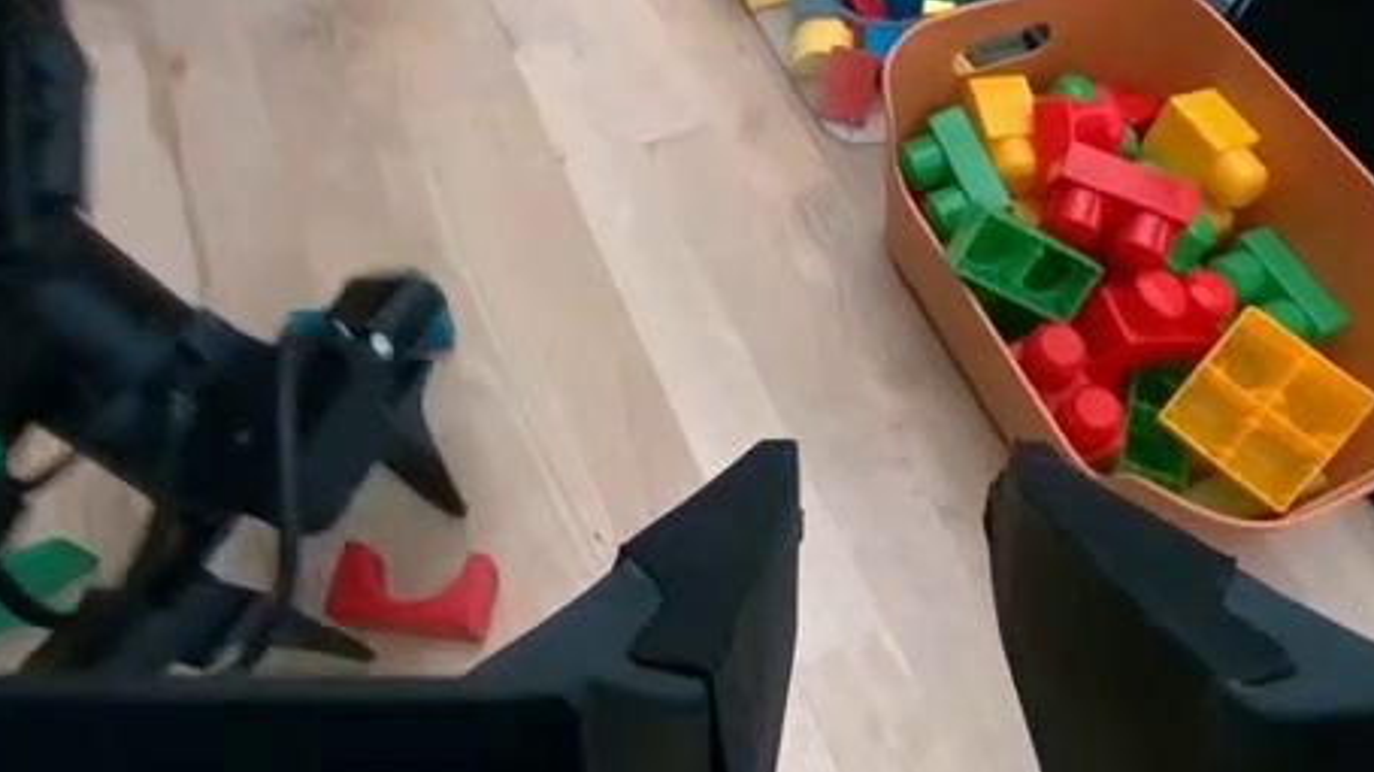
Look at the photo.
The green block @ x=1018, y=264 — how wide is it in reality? 3.4 centimeters
